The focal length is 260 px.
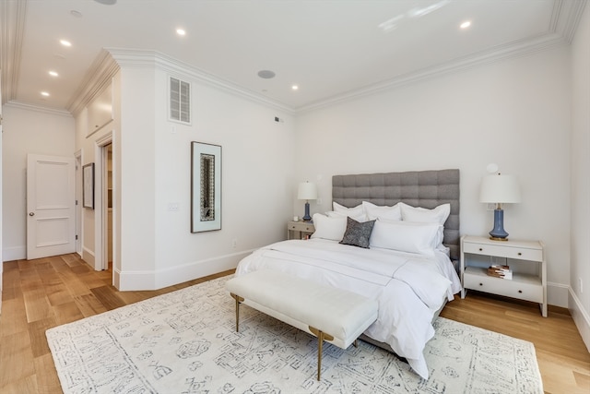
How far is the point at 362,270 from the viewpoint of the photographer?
2.39 meters

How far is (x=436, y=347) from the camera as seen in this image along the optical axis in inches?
87.0

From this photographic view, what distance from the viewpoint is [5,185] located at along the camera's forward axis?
197 inches

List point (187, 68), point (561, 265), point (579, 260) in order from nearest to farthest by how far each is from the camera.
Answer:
point (579, 260) < point (561, 265) < point (187, 68)

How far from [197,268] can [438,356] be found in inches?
130

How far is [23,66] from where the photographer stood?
12.2 ft

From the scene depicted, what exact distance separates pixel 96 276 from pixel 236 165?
2857 millimetres

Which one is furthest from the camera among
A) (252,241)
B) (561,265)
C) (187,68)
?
(252,241)

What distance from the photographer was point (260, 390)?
68.2 inches

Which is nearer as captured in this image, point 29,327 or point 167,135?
point 29,327

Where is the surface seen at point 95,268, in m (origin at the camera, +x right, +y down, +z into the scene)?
(-3.47, 1.25, 4.45)

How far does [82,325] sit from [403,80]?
5.14 metres

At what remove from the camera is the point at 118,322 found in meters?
2.63

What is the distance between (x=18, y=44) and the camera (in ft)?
10.4

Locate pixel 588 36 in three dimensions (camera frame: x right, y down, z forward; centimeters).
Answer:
(258, -141, 225)

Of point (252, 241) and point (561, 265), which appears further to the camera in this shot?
point (252, 241)

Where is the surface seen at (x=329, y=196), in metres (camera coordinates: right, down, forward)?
(0.68, -0.02, 5.04)

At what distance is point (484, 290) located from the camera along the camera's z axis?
3039mm

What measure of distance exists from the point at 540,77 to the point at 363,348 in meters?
3.68

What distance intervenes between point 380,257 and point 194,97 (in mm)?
3479

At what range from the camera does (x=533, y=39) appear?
9.81ft

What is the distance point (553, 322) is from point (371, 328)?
2.09 meters

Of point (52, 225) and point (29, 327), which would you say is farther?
point (52, 225)
